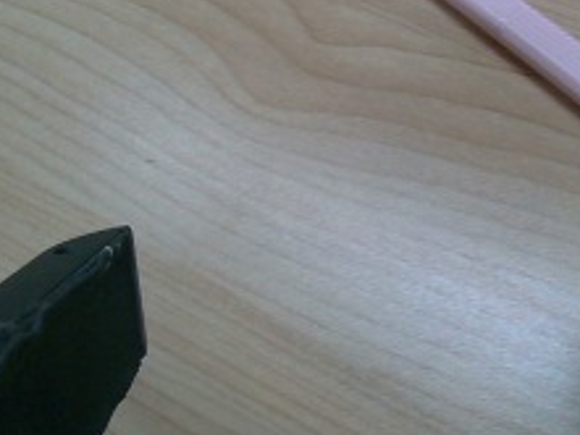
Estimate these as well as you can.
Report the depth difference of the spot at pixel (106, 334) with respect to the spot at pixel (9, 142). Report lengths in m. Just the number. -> -0.092
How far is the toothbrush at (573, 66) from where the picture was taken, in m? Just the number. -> 0.135
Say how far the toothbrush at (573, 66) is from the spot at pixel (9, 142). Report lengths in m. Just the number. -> 0.154
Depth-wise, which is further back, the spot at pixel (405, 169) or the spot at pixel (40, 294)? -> spot at pixel (405, 169)
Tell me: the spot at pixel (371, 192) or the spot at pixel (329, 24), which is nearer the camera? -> spot at pixel (371, 192)
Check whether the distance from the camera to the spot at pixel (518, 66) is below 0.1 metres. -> no
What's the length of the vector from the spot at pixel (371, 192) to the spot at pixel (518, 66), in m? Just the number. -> 0.053
